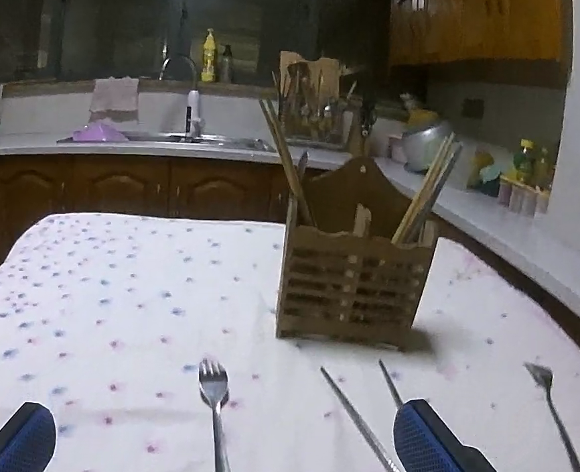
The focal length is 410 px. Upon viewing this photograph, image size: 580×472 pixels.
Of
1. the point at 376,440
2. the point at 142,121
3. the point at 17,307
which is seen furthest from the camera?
the point at 142,121

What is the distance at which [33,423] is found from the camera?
0.261ft

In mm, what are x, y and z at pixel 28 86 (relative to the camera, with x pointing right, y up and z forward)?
(-1228, 783, 1637)

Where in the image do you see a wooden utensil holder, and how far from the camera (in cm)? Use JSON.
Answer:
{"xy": [355, 282], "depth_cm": 39.3}

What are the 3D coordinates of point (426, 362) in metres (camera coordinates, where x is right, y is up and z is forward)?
(0.146, -0.126, 0.401)

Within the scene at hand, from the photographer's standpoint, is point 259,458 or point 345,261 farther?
point 345,261

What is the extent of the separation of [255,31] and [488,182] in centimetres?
130.9

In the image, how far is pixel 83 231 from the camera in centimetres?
60.1

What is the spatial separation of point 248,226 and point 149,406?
1.447 feet

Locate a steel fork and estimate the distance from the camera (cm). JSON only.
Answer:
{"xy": [219, 443], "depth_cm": 25.6}

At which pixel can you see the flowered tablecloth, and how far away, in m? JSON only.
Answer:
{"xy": [107, 316], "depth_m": 0.383}

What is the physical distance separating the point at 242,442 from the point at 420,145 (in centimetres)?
140.9

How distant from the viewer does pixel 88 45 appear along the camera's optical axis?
5.845 feet

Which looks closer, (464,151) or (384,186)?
(384,186)

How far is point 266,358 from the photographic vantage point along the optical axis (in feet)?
1.200

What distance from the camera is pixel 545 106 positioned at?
124.7 centimetres

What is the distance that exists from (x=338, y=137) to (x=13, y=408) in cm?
176.0

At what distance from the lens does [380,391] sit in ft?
1.135

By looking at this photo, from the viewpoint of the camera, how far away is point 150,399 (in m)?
0.285

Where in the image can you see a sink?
(174,138)

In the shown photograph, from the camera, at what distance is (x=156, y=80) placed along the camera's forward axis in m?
1.747
